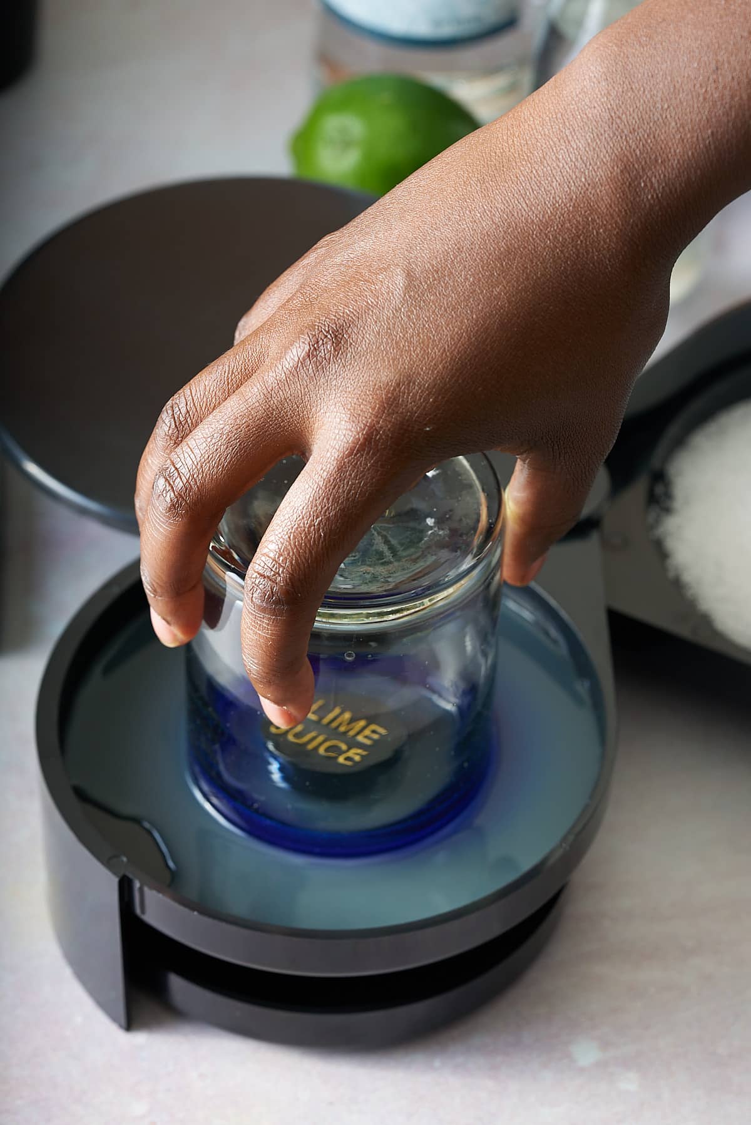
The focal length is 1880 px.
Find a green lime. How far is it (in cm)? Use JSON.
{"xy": [377, 131], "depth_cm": 65.2}
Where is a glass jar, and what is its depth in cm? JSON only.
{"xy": [363, 674], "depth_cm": 46.4}
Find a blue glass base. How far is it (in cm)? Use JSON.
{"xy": [347, 770], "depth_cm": 47.9}
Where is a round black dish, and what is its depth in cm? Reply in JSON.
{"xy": [266, 958], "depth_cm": 44.7}
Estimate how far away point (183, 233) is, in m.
0.651
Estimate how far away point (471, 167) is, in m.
0.418
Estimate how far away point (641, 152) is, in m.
0.412
